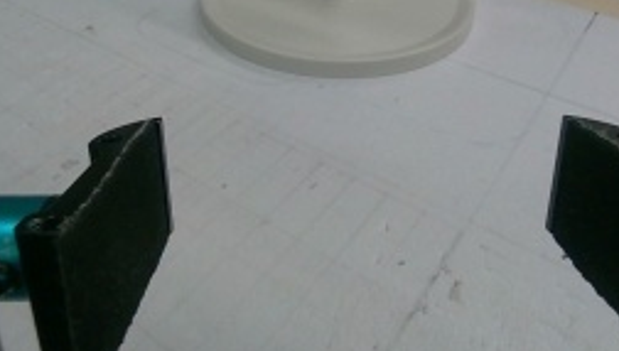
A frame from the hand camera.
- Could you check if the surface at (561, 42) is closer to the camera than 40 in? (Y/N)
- Y
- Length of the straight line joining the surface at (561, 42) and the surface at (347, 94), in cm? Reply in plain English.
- In the real scene, the surface at (561, 42) and the surface at (347, 94) are separated by 16.7 cm, point to point.
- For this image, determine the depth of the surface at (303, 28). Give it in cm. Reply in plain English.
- From where the picture was taken, the surface at (303, 28) is about 35.8 cm away.
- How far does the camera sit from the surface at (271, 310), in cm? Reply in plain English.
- The surface at (271, 310) is at a depth of 21.9 cm.
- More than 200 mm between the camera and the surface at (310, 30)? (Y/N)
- Y
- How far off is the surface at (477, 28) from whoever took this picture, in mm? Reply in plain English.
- Looking through the camera, the surface at (477, 28) is about 383 mm away.
